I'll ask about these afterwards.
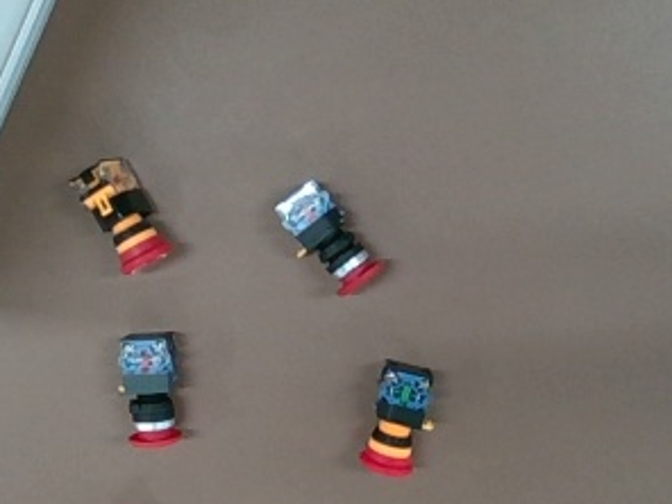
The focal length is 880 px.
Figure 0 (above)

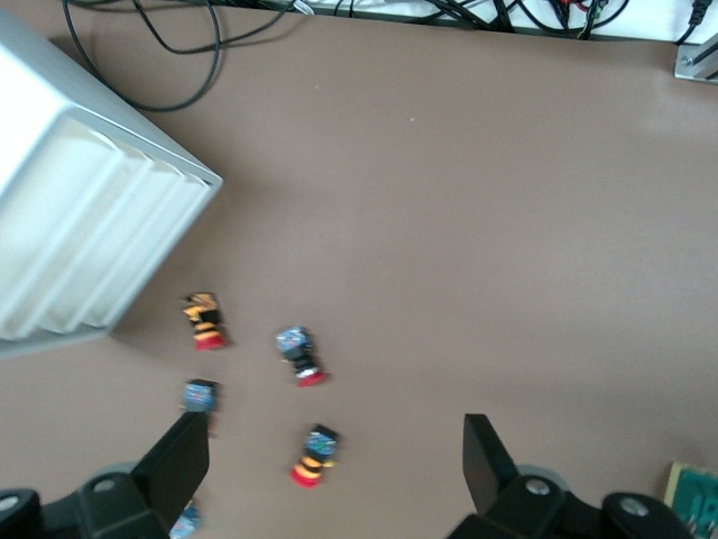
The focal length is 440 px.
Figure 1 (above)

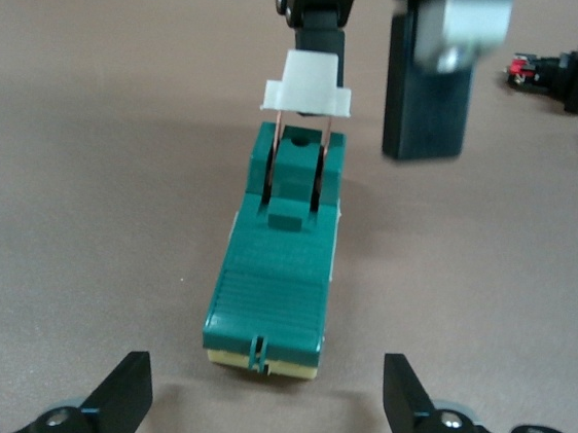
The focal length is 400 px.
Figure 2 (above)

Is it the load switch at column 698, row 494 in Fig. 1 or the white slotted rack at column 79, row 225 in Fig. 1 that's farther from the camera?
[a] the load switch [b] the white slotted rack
[a] the load switch

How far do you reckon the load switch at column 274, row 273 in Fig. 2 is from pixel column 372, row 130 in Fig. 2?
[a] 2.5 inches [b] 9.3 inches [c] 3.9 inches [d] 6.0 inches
[d] 6.0 inches

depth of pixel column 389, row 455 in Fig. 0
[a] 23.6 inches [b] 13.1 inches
[a] 23.6 inches

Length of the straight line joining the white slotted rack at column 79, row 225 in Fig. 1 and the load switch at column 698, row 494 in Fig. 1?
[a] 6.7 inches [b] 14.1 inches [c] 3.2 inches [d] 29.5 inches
[d] 29.5 inches

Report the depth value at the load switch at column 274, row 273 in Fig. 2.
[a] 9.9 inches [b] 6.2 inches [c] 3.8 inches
[b] 6.2 inches

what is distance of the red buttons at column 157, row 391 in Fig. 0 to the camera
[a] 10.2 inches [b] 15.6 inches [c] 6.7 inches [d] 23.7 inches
[d] 23.7 inches

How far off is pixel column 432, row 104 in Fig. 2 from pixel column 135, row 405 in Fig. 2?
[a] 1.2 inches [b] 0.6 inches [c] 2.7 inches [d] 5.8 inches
[d] 5.8 inches

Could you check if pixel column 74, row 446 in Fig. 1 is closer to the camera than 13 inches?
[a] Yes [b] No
[b] No

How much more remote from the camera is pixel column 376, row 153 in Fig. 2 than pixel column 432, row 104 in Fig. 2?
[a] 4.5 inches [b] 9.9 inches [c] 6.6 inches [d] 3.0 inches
[a] 4.5 inches

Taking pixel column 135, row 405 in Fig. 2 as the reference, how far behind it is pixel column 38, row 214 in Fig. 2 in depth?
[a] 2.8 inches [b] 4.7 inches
[a] 2.8 inches

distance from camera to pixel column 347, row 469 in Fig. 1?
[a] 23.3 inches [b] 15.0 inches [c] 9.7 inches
[a] 23.3 inches

